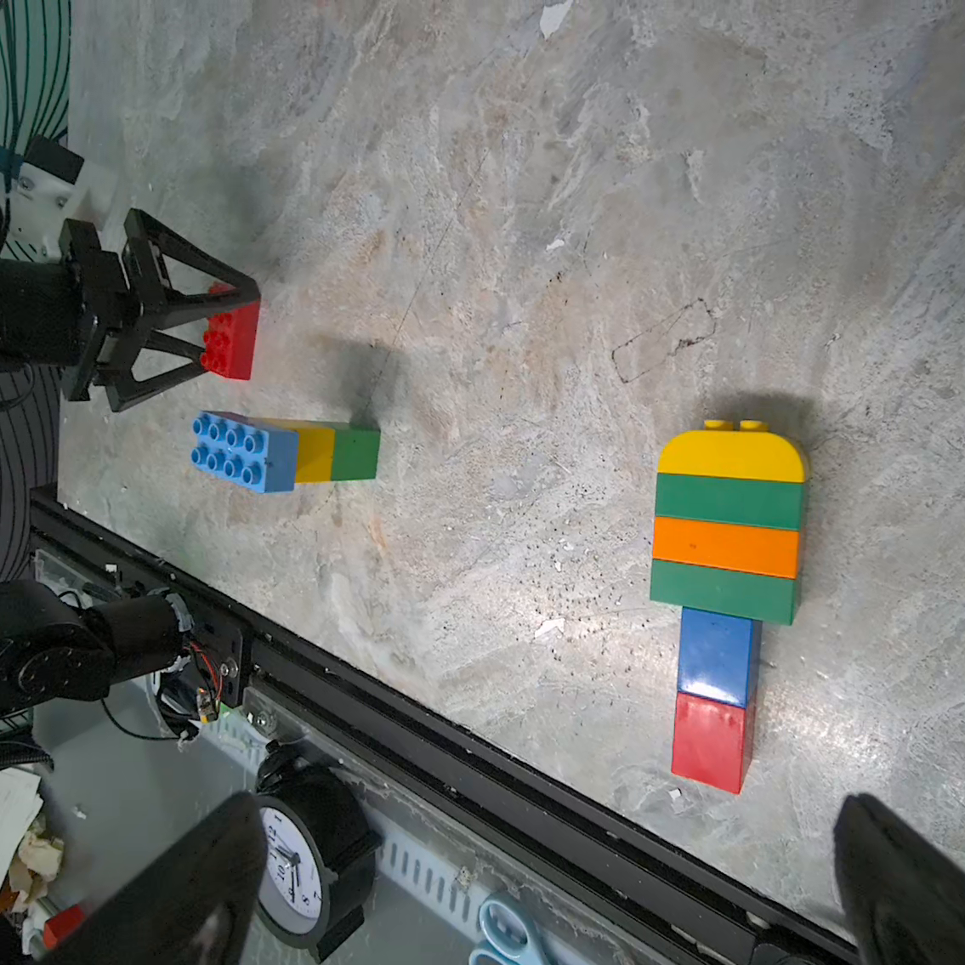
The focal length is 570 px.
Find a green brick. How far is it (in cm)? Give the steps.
Position in the image: (751, 597)
Opposite edges: (650, 582), (794, 602)
Apparent span = sqrt((794 - 650)^2 + (602 - 582)^2) = 145 px
Actual span ≈ 6.2 cm
Distance from the camera = focal length * actual span / apparent span = 570 * 6.2 / 145 = 24.4 cm
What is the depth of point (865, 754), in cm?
26.3
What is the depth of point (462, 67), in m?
0.344
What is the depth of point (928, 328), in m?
0.241
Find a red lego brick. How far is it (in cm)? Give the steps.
Position in the image: (711, 728)
Opposite edges: (709, 784), (716, 701)
Apparent span = sqrt((716 - 709)^2 + (784 - 701)^2) = 83 px
Actual span ≈ 3.8 cm
Distance from the camera = focal length * actual span / apparent span = 570 * 3.8 / 83 = 26.1 cm
